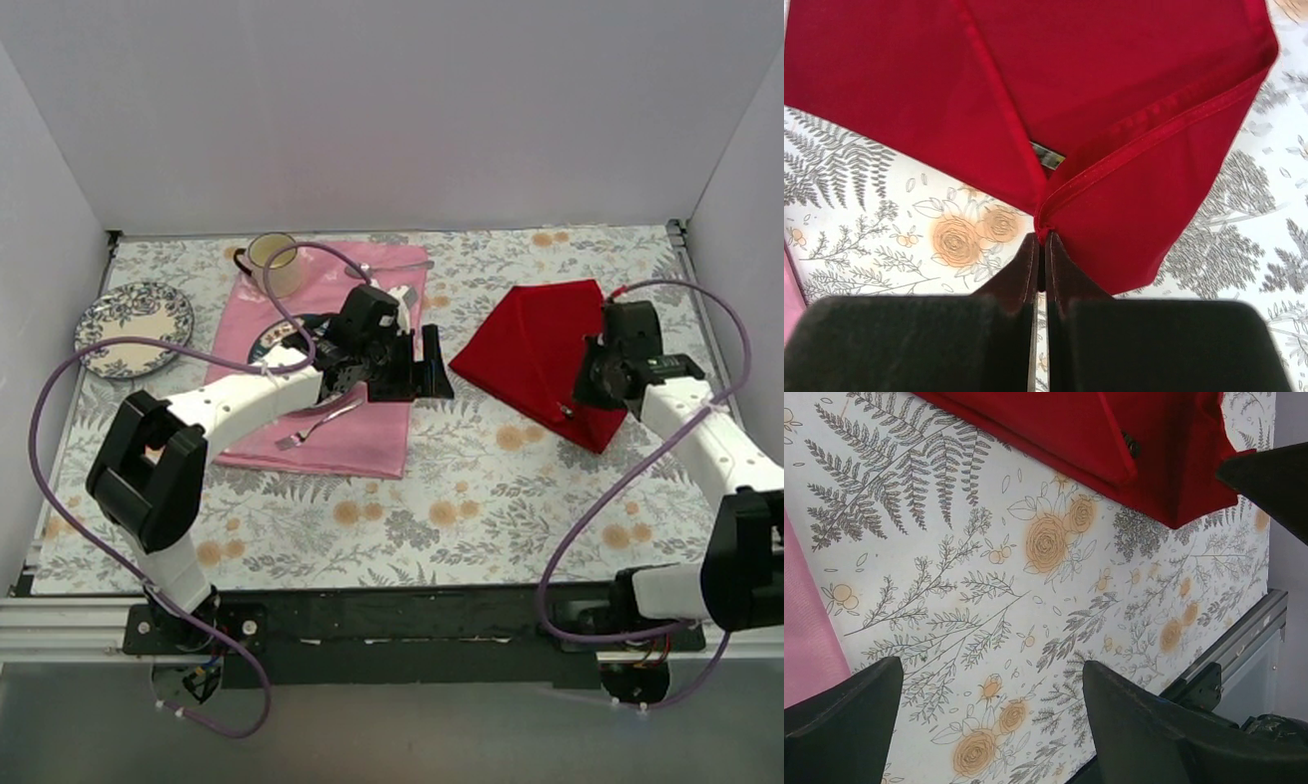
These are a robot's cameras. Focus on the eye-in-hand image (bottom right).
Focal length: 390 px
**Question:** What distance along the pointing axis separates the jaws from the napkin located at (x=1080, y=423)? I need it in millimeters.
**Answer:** 190 mm.

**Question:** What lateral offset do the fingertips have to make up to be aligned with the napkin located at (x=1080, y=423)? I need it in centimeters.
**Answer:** Right by 5.9 cm.

